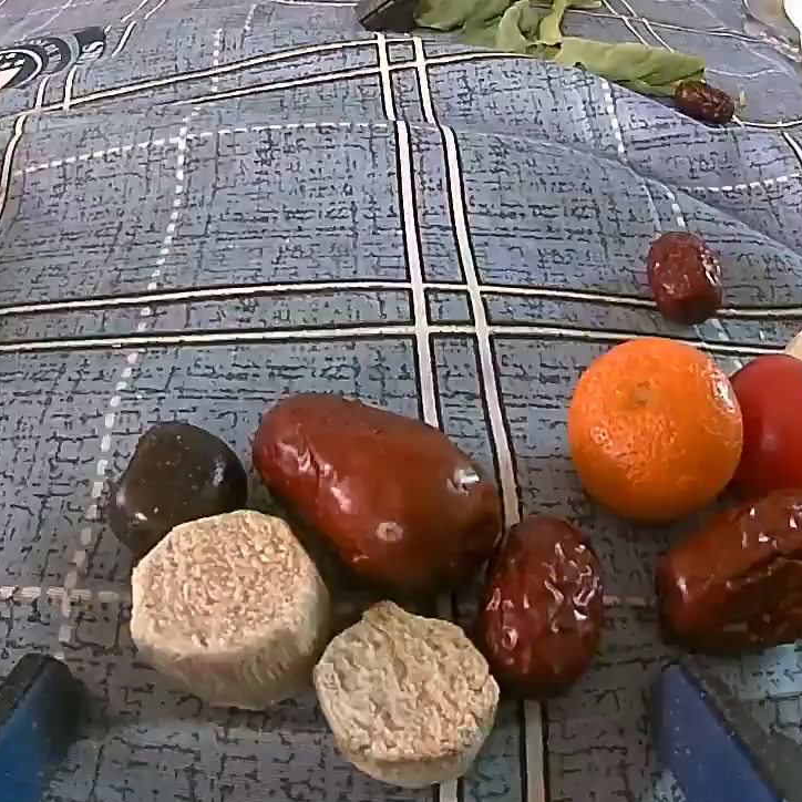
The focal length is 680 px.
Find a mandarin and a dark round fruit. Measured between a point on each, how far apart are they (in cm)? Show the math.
Mandarin: at (656, 425), depth ≈ 11.3 cm
Dark round fruit: at (175, 481), depth ≈ 11.5 cm
Gap in the image plane ≈ 8.5 cm
Depth gap = 11.5 − 11.3 = 0.2 cm
Straight-line distance = √(gap in the image plane² + depth gap²) = √(8.5² + 0.2²) = 8.5 cm
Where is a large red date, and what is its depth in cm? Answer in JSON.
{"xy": [374, 486], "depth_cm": 10.6}
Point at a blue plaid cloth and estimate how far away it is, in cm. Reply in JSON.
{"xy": [258, 248], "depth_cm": 18.2}
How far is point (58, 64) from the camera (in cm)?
29.3
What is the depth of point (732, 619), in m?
0.102
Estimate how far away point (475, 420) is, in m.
0.146
